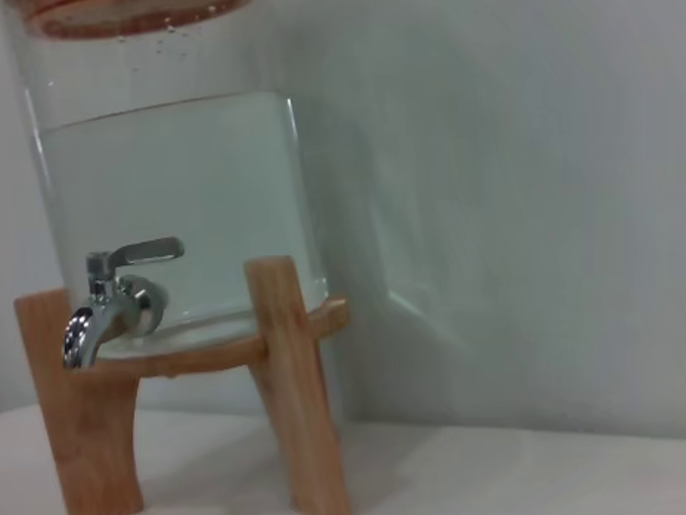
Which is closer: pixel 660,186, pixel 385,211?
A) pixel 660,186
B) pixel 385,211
A)
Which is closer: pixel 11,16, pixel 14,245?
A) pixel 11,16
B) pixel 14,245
A)
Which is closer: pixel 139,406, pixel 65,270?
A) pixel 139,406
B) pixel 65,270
B)
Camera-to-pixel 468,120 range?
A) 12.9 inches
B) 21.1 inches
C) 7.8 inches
B)
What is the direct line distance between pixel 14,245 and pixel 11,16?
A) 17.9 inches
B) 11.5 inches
A)
